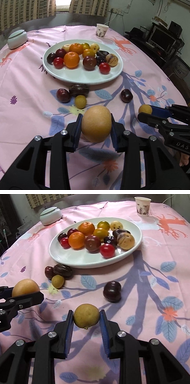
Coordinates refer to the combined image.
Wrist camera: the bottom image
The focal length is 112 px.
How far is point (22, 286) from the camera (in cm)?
13.8
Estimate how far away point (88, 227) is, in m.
0.276
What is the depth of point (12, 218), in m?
1.190
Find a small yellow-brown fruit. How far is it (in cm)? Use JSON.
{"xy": [86, 315], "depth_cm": 11.1}
